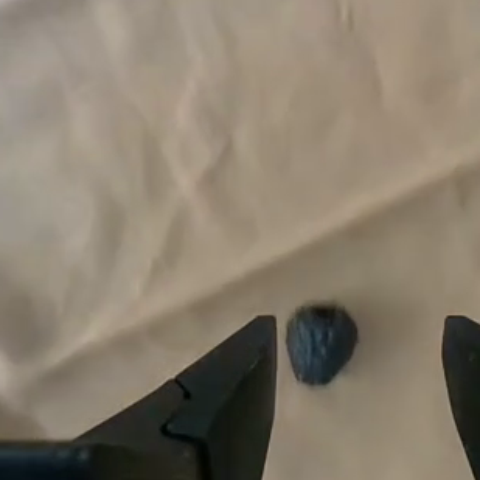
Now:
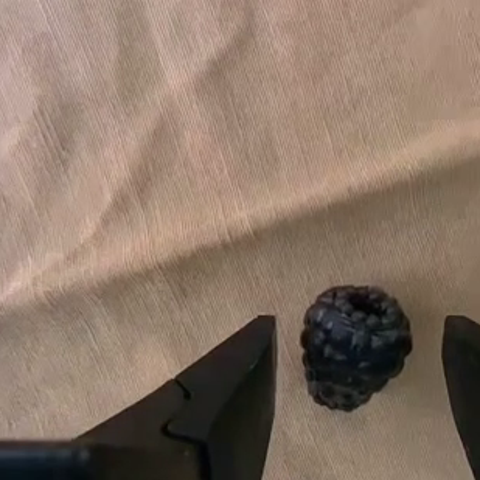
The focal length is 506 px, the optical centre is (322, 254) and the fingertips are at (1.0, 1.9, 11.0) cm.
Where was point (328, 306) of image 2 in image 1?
[300, 316]
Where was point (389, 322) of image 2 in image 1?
[339, 320]
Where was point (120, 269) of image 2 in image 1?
[161, 313]
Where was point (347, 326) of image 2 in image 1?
[312, 327]
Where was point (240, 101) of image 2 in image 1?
[228, 195]
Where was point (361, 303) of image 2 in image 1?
[320, 311]
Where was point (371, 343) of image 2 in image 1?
[328, 335]
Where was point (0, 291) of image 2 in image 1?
[83, 337]
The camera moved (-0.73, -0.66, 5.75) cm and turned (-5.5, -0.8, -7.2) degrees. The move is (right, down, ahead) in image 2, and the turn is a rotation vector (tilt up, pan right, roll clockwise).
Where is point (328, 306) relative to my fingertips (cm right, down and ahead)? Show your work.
Match in image 1: (300, 316)
Lens distortion: small
Without the rotation = (300, 316) rotated by (5.5, 0.8, 7.2) degrees = (303, 264)
Disparity in y = 264 - 306 = -42 px
Pixels from centre = 264 - 254 = 10 px
Depth = (focal length * move down - pixels from centre * move ahead) / disparity = (506 * (-0.66) - 10 * 5.75) / (-42) = (-333.96 - 57.5) / (-42) = -391.46 / (-42) = 9.3 cm
Right of the camera = (x - centre x) * depth / focal length = (328 - 322) * 9.3 / 506 = 0.1 cm
Down from the camera = (y - centre y) * depth / focal length = (306 - 254) * 9.3 / 506 = 1.0 cm
Offset = (right, down, depth) - fingertips = (0.1, 1.0, 9.3) - (1.0, 1.9, 11.0) = (-0.9, -0.9, -1.7) cm
Between the fingers? maybe
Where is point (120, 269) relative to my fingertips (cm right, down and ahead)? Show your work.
Match in image 1: (161, 313)
Lens distortion: small
Without the rotation = (161, 313) rotated by (5.5, 0.8, 7.2) degrees = (166, 244)
Disparity in x = 166 - 120 = 46 px
Pixels from centre = 166 - 322 = -156 px
Depth = (focal length * move right - pixels from centre * move ahead) / disparity = (506 * (-0.73) - (-156) * 5.75) / 46 = (-369.38 - (-897)) / 46 = 527.62 / 46 = 11.5 cm
Right of the camera = (x - centre x) * depth / focal length = (120 - 322) * 11.5 / 506 = -4.6 cm
Down from the camera = (y - centre y) * depth / focal length = (269 - 254) * 11.5 / 506 = 0.3 cm
Offset = (right, down, depth) - fingertips = (-4.6, 0.3, 11.5) - (1.0, 1.9, 11.0) = (-5.6, -1.6, 0.5) cm
Between the fingers? no
